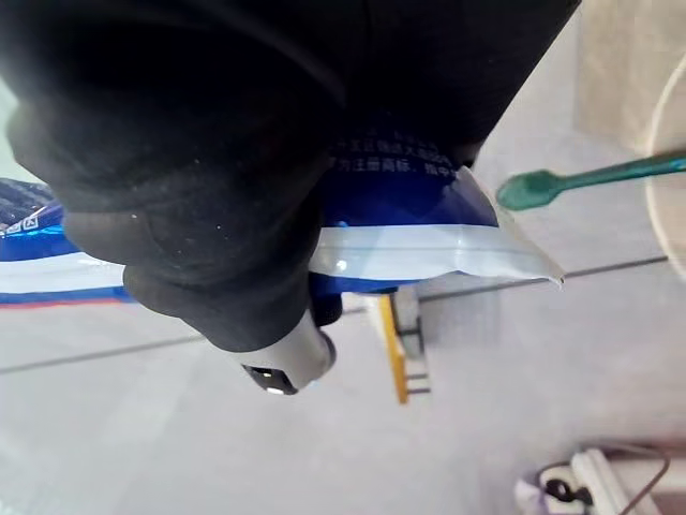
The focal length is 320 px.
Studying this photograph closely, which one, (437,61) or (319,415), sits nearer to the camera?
(437,61)

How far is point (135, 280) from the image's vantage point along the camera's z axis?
0.257 feet

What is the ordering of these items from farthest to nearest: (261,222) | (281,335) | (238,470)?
(238,470)
(281,335)
(261,222)

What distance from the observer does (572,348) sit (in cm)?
51.4

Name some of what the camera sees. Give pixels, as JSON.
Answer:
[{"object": "toothbrush", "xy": [584, 178]}]

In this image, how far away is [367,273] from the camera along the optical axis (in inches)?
3.80

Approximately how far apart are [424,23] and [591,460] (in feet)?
2.627

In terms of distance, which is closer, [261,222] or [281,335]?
[261,222]

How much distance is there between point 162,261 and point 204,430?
86.8 centimetres

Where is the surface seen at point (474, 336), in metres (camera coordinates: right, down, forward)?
(0.229, 0.109, 0.529)

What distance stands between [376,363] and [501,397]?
9.38 inches

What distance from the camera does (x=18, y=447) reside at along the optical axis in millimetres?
848

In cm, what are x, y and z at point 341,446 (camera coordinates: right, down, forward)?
(1.6, 41.4, 75.5)

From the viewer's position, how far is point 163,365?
0.678m

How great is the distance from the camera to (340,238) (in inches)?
3.56

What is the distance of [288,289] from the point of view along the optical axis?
0.276 feet

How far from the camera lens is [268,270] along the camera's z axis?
0.253 ft

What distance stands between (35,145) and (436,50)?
8.4 centimetres
